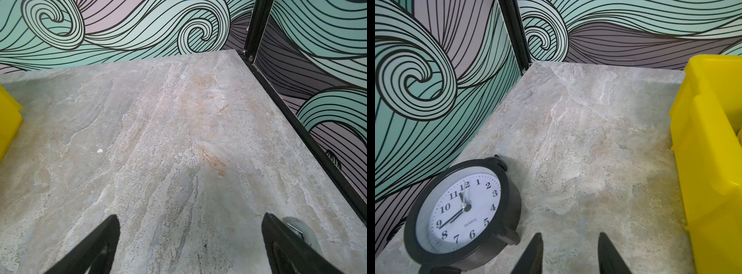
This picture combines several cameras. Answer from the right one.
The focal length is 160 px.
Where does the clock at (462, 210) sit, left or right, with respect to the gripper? left
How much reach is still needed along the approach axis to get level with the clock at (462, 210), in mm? 64 millimetres
